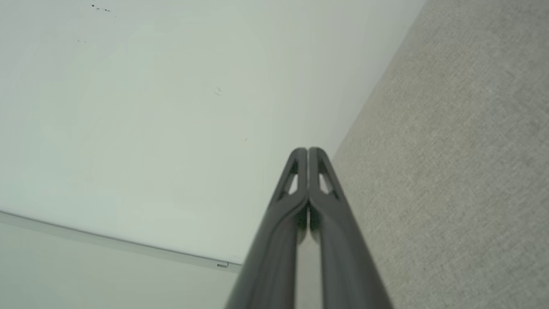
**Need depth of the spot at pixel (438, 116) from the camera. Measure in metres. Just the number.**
0.234

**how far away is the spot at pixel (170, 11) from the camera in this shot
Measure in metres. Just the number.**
0.554

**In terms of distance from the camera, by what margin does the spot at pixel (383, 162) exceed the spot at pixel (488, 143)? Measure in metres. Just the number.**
0.127

